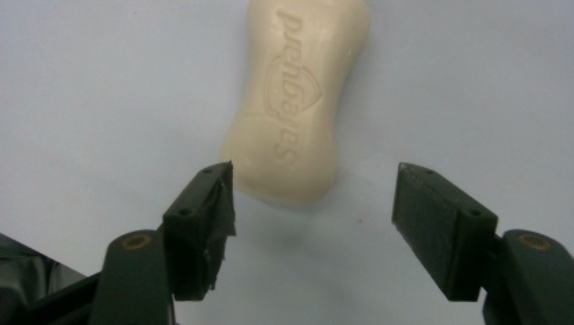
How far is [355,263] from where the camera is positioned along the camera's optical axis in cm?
15.3

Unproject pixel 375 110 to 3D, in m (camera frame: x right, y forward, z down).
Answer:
(0.043, 0.141, -0.025)

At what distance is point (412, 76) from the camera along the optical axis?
5.39 inches

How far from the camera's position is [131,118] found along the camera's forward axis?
15.3 centimetres

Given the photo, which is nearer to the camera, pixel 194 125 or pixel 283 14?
pixel 283 14

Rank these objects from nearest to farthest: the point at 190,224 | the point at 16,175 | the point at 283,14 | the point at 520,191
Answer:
the point at 190,224 < the point at 283,14 < the point at 520,191 < the point at 16,175

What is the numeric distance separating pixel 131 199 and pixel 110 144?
0.032m

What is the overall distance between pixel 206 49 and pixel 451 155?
0.423ft

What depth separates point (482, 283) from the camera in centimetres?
6.9

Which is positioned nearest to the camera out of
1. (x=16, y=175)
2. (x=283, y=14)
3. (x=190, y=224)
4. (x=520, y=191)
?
(x=190, y=224)

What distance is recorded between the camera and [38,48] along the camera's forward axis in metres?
0.151

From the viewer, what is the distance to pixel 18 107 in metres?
0.158

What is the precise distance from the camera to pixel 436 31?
5.24 inches

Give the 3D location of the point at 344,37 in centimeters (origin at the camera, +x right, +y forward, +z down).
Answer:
(2.3, 11.9, -5.1)

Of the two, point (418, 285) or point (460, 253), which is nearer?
point (460, 253)

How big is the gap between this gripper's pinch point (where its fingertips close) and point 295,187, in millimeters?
13

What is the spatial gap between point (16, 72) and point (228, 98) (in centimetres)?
11.5

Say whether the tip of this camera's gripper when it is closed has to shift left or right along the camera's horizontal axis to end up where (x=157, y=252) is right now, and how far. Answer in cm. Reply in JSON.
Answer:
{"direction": "left", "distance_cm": 3.6}

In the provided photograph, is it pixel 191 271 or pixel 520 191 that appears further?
pixel 520 191

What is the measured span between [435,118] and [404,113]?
0.048 feet

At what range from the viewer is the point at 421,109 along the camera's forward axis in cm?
13.8

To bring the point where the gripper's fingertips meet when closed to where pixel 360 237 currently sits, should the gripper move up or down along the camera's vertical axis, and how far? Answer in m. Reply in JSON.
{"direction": "down", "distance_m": 0.032}

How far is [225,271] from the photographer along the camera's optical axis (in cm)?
16.1

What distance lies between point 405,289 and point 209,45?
15.9cm

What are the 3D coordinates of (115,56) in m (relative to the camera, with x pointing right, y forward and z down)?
(-0.087, 0.148, -0.054)

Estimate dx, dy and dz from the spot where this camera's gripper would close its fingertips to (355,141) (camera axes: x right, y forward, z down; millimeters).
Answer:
(25, 31, -17)

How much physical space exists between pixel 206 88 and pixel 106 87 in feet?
0.176
